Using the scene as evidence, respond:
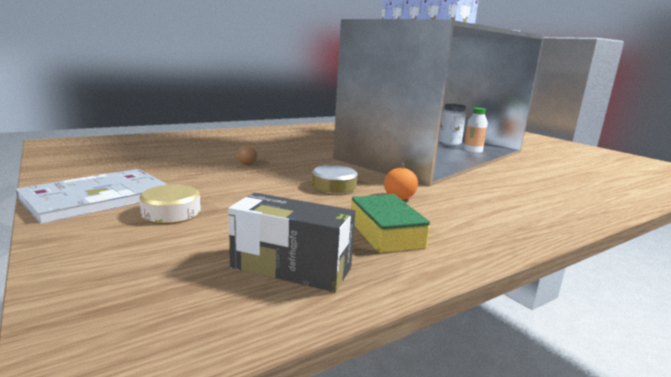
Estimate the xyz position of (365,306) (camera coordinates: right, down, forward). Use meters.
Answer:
(0.031, 0.125, 0.445)

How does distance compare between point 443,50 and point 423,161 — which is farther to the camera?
point 423,161

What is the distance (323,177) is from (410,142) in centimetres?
21.3

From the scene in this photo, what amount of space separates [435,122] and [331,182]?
9.32 inches

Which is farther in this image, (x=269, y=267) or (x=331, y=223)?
(x=269, y=267)

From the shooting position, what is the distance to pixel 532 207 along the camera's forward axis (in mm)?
771

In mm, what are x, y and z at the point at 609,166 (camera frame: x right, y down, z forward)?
(715, -58, 1111)

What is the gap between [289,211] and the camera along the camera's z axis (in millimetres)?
478

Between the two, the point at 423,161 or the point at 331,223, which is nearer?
the point at 331,223

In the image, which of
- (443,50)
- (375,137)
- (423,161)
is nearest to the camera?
(443,50)

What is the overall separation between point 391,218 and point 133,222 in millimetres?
370

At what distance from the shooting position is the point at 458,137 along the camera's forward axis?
119.3 cm

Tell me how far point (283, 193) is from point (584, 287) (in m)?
1.755

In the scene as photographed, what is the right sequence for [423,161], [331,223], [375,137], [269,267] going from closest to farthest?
1. [331,223]
2. [269,267]
3. [423,161]
4. [375,137]

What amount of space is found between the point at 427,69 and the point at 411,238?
38.2 centimetres

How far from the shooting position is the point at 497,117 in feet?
4.008

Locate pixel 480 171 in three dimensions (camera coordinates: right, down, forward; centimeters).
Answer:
(33.9, -4.1, 99.0)

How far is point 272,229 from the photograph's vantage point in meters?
0.469

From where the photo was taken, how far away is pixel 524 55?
113.9cm

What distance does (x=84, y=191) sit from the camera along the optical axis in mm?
670

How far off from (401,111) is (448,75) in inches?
20.46

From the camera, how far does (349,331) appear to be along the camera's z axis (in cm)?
40.6

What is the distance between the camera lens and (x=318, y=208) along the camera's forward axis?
0.493 metres
